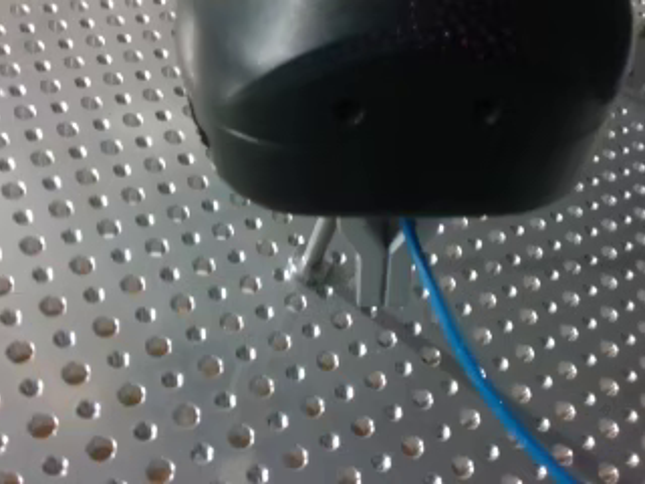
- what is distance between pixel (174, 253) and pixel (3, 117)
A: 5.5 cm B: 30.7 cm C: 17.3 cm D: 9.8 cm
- D: 9.8 cm
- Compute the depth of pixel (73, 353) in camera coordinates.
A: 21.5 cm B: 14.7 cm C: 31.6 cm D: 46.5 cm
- A: 21.5 cm
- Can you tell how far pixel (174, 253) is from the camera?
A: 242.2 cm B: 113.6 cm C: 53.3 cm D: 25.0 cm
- D: 25.0 cm
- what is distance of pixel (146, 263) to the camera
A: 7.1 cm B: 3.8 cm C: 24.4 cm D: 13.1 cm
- C: 24.4 cm
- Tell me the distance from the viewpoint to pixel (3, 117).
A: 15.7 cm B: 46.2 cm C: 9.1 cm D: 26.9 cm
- D: 26.9 cm
